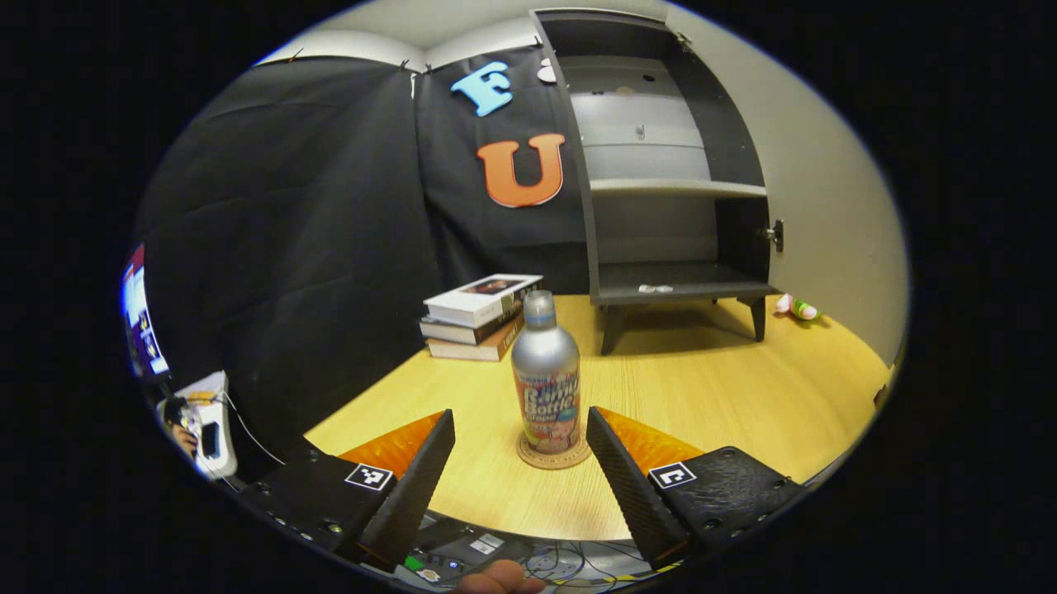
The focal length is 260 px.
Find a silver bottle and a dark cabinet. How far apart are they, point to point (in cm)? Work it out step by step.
Silver bottle: pixel (545, 379), depth ≈ 21.3 cm
Dark cabinet: pixel (668, 165), depth ≈ 52.9 cm
Offset across the image ≈ 59.5 cm
Depth offset = 52.9 - 21.3 = 31.6 cm
Distance = sqrt(offset across the image^2 + depth offset^2) = sqrt(59.5^2 + 31.6^2) = 67.4 cm
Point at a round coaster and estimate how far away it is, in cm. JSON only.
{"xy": [556, 460], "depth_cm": 24.3}
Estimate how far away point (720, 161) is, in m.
0.410
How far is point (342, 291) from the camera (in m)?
0.671
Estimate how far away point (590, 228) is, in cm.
38.3
